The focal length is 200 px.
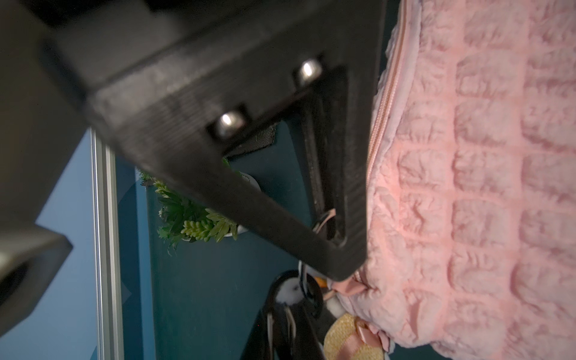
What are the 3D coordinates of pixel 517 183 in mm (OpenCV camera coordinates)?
(113, -5, 97)

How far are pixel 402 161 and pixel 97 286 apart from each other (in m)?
0.494

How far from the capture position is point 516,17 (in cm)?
9.9

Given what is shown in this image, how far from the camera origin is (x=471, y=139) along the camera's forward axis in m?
0.105

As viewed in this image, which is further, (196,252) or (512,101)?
(196,252)

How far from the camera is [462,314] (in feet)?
0.348

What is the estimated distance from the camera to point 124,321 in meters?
0.368

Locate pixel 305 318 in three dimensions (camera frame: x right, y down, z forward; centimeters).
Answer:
(0.8, 4.6, 8.0)

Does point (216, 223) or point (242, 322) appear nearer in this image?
point (216, 223)

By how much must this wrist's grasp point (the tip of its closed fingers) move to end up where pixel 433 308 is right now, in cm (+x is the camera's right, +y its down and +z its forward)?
(8.1, 0.8, 1.4)

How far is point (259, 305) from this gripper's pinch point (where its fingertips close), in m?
0.196

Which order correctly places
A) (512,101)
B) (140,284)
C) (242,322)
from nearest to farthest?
(512,101)
(242,322)
(140,284)

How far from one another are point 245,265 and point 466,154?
0.255 metres

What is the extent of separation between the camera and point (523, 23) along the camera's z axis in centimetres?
9.7

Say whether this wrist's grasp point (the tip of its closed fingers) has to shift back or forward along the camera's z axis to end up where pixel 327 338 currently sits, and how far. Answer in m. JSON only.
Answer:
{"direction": "forward", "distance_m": 0.030}

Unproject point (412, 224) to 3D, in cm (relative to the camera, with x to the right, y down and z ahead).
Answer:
(7.2, 1.6, 11.3)

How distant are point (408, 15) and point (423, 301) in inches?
5.99

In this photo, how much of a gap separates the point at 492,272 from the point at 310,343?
0.334 feet

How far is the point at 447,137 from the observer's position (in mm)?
109

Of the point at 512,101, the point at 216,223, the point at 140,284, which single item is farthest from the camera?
the point at 140,284

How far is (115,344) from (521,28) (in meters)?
0.578

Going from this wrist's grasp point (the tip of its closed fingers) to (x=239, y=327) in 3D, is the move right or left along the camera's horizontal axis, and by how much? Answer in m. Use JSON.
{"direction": "left", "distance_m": 0.063}

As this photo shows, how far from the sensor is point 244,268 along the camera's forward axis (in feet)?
0.918

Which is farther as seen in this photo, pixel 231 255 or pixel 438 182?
pixel 231 255

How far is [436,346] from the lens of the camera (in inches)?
4.39

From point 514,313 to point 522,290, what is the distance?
1.1 centimetres

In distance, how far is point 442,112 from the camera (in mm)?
110
